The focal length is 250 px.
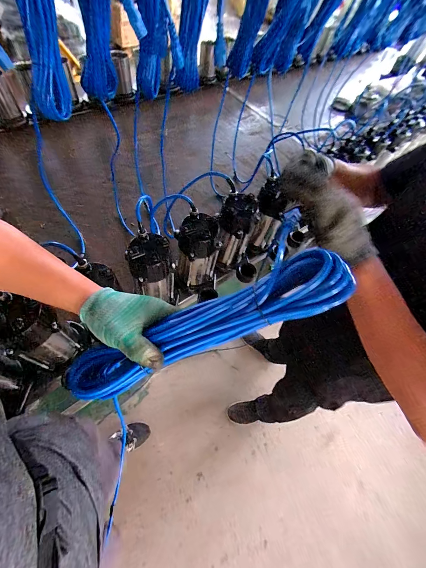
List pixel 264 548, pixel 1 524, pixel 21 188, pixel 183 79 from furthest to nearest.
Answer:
pixel 264 548, pixel 21 188, pixel 183 79, pixel 1 524

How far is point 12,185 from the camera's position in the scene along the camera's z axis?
0.835 m

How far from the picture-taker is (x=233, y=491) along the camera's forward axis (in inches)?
45.58

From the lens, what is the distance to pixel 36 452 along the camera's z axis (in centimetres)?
34.5

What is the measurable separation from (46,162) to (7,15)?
77.41 inches

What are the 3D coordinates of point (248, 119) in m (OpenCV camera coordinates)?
(0.177, -0.845, 1.236)

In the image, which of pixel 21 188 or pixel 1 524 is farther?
pixel 21 188

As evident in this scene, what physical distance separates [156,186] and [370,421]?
5.049 ft

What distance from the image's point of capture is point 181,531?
3.513 feet

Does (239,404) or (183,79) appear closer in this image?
(183,79)

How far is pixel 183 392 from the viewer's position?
52.51 inches

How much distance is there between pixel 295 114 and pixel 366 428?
5.183 ft

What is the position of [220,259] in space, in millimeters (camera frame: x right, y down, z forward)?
(20, -72, 722)

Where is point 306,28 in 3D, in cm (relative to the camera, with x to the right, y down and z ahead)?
(28.3, -77.8, 72.6)

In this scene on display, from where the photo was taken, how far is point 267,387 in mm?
1326

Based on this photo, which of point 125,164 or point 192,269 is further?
point 125,164

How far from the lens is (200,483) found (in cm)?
116.0

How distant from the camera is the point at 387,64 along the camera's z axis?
1.658m

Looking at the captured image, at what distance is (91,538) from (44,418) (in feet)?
0.655

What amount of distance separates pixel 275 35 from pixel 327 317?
1150mm

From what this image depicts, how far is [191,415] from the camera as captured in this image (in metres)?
1.283

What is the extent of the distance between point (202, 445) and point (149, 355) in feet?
3.862

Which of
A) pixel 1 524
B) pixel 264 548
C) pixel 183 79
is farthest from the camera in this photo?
pixel 264 548
